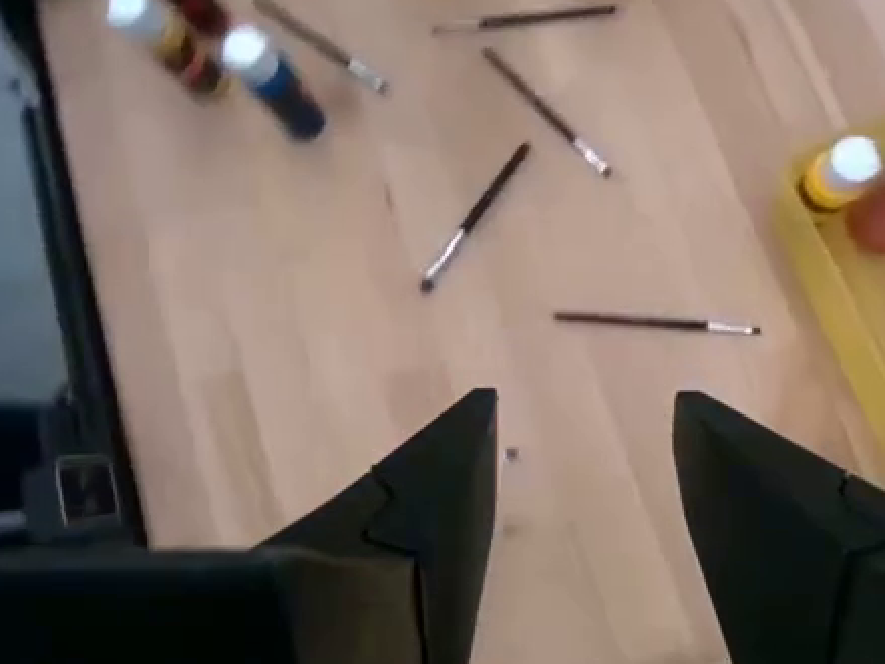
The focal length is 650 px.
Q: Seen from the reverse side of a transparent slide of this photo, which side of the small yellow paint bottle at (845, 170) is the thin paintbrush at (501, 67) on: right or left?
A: right
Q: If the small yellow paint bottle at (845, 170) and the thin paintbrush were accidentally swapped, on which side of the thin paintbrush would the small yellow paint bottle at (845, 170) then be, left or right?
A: left
